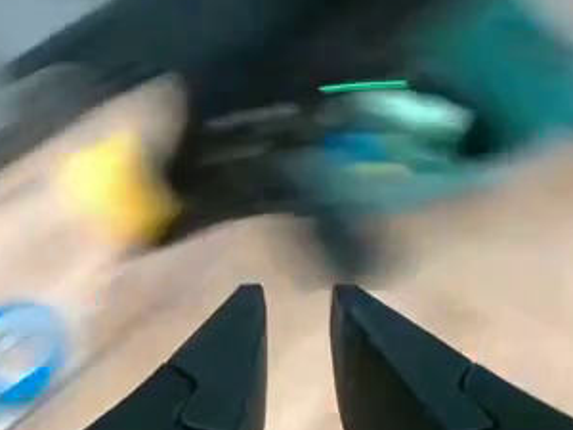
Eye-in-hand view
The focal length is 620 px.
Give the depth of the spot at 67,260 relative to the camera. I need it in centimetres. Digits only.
45.6

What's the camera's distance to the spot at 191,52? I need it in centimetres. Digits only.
22.5

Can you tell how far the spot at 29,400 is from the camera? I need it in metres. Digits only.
0.402

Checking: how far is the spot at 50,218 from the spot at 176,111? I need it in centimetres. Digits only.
27.8

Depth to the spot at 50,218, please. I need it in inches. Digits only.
18.4

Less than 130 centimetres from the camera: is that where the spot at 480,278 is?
yes

